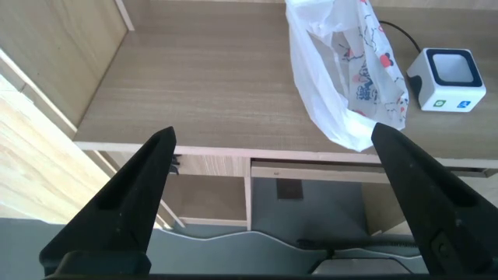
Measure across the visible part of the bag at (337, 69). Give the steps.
Real size ~ 18.1 cm
Edges: (296, 86), (391, 48)
Apparent size = sqrt((391 - 296)**2 + (86 - 48)**2) = 102 px
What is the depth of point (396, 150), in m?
0.107
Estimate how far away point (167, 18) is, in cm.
64.7
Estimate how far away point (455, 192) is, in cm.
8.4
